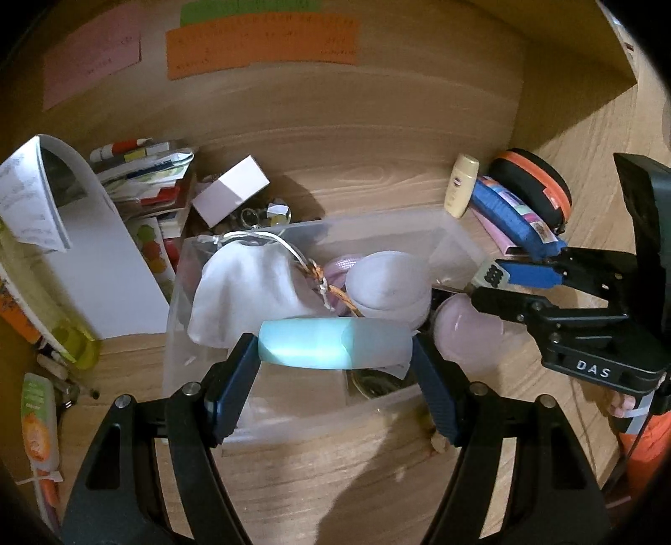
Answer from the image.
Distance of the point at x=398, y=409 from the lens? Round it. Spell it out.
seven inches
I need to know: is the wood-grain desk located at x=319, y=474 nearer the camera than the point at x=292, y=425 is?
nope
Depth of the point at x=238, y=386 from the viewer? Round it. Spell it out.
three inches
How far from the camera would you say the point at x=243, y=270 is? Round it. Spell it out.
six inches
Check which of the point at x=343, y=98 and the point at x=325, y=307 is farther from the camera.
the point at x=343, y=98
